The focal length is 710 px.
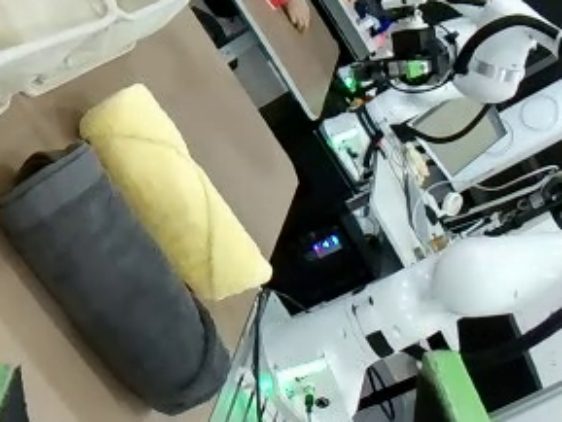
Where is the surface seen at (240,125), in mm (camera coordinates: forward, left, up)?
(1035, 59, 126)

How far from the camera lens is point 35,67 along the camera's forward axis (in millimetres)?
453

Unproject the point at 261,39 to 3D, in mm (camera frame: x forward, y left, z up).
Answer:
(1951, 51, 481)

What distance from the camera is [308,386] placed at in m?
1.05

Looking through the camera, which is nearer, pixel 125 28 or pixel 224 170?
pixel 125 28

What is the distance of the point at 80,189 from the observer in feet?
1.53

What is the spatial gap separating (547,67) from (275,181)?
3898mm

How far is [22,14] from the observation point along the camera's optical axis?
502 mm

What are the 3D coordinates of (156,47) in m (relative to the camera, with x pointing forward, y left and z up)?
(0.894, 0.161, 0.213)

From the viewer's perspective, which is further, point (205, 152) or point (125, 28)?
point (205, 152)

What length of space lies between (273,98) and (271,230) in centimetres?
179.0

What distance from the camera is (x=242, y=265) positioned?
64.6 centimetres

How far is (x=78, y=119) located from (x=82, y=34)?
0.726 feet

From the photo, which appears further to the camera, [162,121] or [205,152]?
[205,152]

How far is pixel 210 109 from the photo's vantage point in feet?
3.14

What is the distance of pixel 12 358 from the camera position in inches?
16.85

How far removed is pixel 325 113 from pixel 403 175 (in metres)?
0.54

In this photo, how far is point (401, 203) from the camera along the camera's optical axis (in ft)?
8.02

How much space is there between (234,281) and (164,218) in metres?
0.09

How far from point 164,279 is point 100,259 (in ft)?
0.18

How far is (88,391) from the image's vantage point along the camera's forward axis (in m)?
0.48
